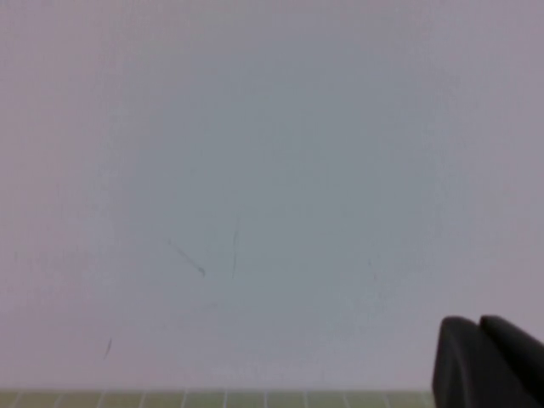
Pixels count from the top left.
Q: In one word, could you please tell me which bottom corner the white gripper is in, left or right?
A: Right, though it's black.
Q: The spot at <301, 257> is how far from the camera, in cm? Digits only.
A: 54.9
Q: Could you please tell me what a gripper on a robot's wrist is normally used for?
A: It is normally used for grasping and holding objects.
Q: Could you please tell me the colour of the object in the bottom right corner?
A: The object in the bottom right corner is black.
